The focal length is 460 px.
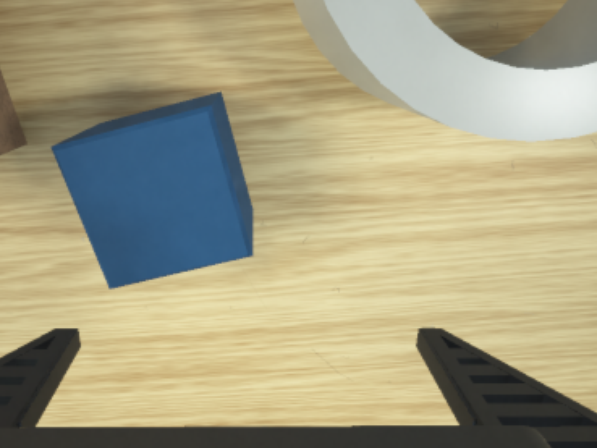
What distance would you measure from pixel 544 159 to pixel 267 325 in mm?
110

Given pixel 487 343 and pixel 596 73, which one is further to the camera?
pixel 487 343

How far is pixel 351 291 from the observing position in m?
0.169

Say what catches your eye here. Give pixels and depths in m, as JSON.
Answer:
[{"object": "cube", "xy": [160, 191], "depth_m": 0.108}]

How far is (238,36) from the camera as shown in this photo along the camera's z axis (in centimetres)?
13.4

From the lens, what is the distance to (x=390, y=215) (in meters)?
0.159

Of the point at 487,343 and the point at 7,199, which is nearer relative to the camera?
the point at 7,199

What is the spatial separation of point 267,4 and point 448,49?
0.061 meters

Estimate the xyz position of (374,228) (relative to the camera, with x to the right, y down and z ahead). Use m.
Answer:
(0.026, 0.002, 0.160)

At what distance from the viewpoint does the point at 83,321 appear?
6.40 inches

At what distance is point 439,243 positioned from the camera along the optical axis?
165 mm

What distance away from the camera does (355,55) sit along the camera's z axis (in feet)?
0.311

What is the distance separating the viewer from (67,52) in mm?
130

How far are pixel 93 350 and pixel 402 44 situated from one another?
149mm

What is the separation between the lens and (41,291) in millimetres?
157

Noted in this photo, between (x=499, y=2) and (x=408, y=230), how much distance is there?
7.4cm

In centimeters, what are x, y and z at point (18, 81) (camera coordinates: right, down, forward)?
(-8.5, -4.3, 13.2)
